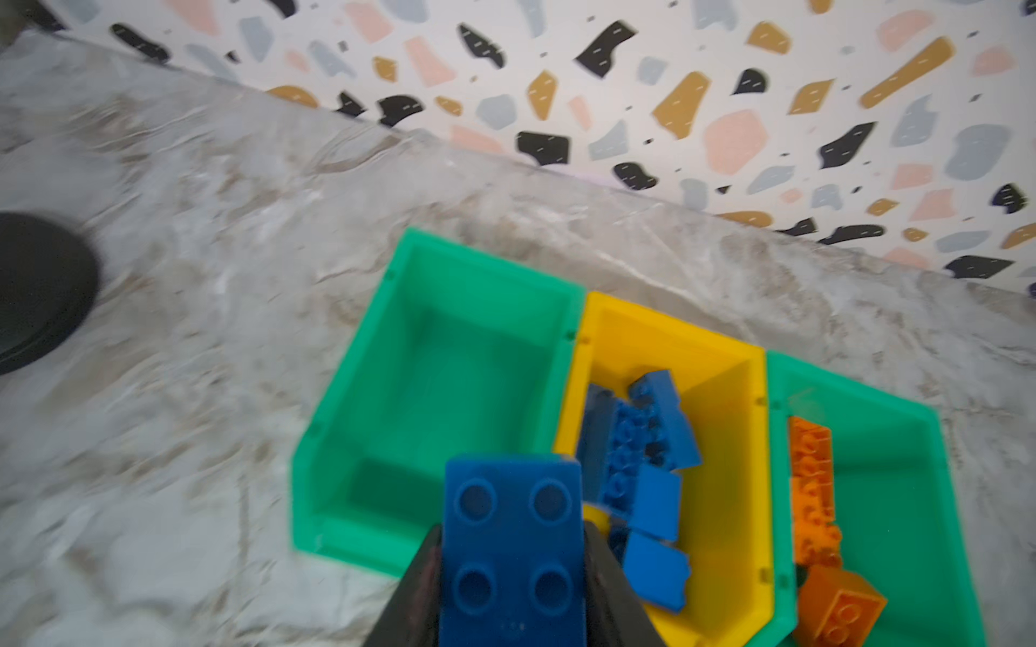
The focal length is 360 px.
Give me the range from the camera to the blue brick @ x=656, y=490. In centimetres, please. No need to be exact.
Roughly 23 centimetres from the viewpoint.
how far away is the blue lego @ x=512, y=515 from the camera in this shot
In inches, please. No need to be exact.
Roughly 3 inches from the viewpoint.
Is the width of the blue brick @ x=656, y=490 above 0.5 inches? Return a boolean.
true
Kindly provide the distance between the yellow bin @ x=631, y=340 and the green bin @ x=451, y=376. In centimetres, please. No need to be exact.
My estimate is 13 centimetres.
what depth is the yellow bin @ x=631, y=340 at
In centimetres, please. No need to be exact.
The yellow bin @ x=631, y=340 sits about 25 centimetres away.
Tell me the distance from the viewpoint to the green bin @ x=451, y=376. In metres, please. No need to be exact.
Its depth is about 0.28 metres.
